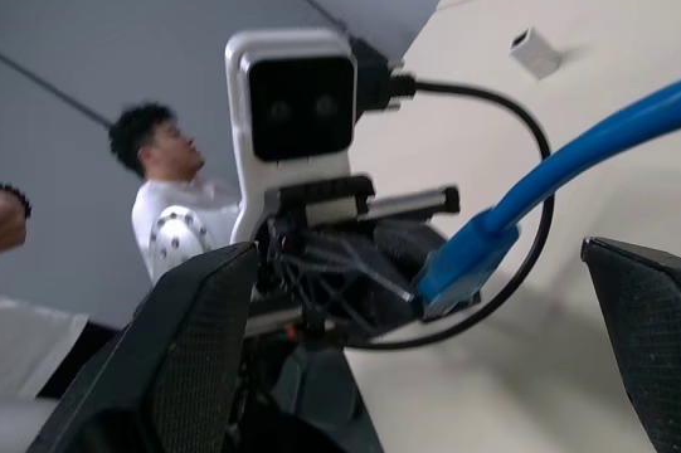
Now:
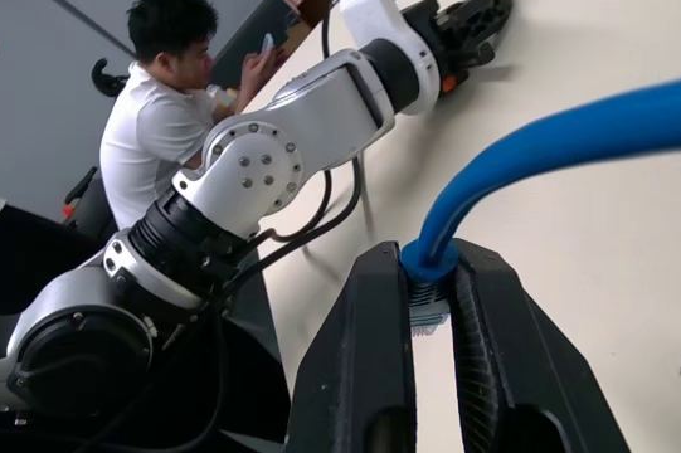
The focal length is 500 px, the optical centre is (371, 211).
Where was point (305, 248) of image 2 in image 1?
hidden
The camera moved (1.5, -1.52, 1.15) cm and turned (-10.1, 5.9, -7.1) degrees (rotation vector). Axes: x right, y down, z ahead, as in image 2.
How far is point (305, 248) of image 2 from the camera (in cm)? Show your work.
Same point in image 1: hidden, so can't triangulate
Depth by eye ≈ 38.4 cm
